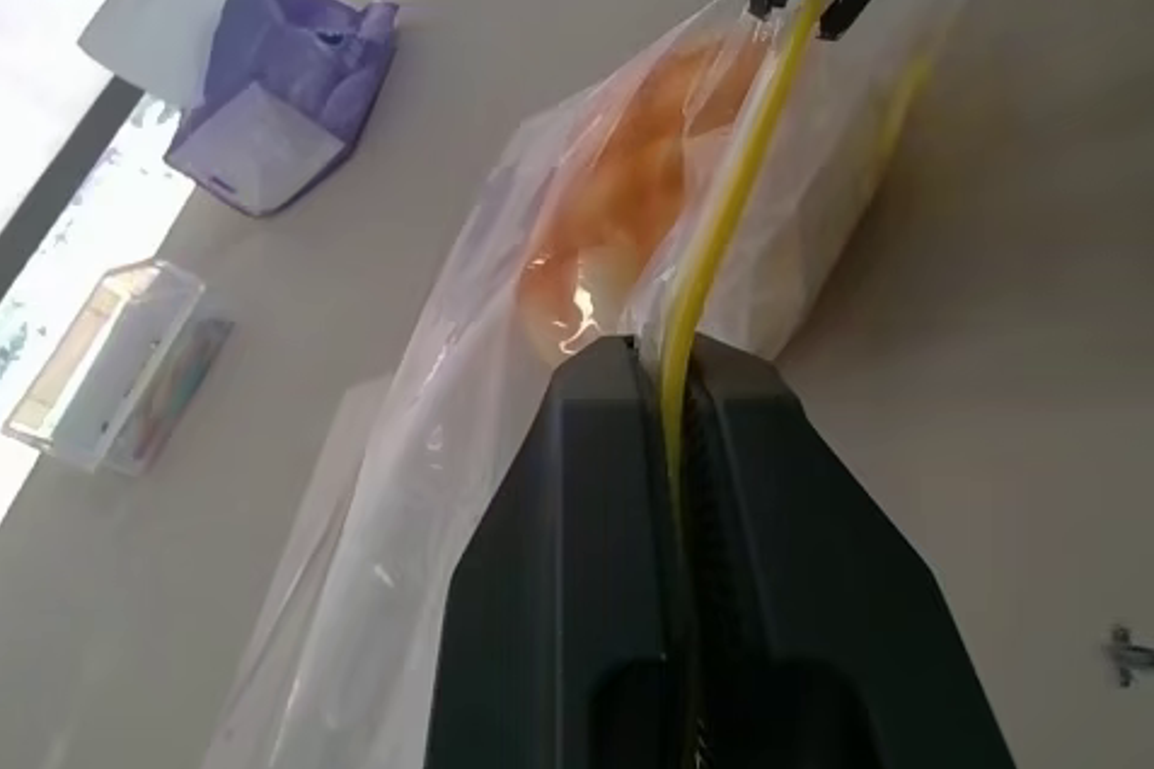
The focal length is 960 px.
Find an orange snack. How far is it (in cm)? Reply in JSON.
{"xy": [615, 197], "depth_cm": 19.4}
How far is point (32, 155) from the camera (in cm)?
78.3
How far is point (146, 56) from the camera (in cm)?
45.3
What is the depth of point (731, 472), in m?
0.070
